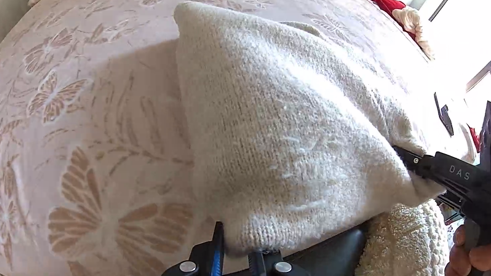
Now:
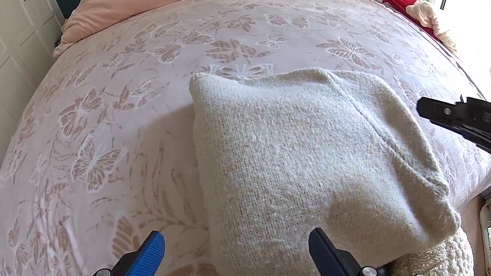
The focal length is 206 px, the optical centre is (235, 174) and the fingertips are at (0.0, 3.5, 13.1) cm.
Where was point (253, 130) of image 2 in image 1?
[251, 39]
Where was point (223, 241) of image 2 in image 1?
[215, 147]
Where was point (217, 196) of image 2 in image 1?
[207, 99]
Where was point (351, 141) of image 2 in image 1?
[343, 84]
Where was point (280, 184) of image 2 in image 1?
[288, 82]
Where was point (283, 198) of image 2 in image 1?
[294, 95]
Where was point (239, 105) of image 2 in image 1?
[235, 19]
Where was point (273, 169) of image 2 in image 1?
[279, 70]
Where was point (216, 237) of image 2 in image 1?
[204, 146]
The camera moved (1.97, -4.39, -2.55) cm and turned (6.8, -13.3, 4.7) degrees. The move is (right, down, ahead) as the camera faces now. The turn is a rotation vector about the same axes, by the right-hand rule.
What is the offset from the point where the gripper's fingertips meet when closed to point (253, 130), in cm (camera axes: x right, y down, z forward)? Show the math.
Match in image 1: (251, 39)
Lens distortion: too large to triangulate
Depth by eye ≈ 17.1 cm
Right of the camera = (x − centre x) × depth / focal length = (253 − 235) × 17.1 / 206 = 1.5 cm
Down from the camera = (y − centre y) × depth / focal length = (130 − 174) × 17.1 / 206 = -3.7 cm
Offset = (right, down, depth) − fingertips = (1.5, -3.7, 17.1) − (0.0, 3.5, 13.1) = (1.5, -7.2, 4.0) cm
Between the fingers? no
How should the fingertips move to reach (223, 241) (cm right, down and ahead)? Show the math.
Match in image 1: (215, 147)
Lens distortion: small
Corrected for the turn = (215, 147) rotated by (-6.8, 13.3, -4.7) degrees = (262, 171)
Disparity in y = 171 − 241 = -70 px
Pixels from centre = 171 − 174 = -3 px
Depth = (focal length × move down − pixels from centre × move ahead) / disparity = (206 × (-4.39) − (-3) × (-2.55)) / (-70) = (-904.34 − 7.65) / (-70) = -911.99 / (-70) = 13.0 cm
Right of the camera ≈ -0.7 cm
Down from the camera ≈ 4.4 cm
Offset = (right, down, depth) − fingertips = (-0.7, 4.4, 13.0) − (0.0, 3.5, 13.1) = (-0.7, 0.9, -0.1) cm
Between the fingers? yes
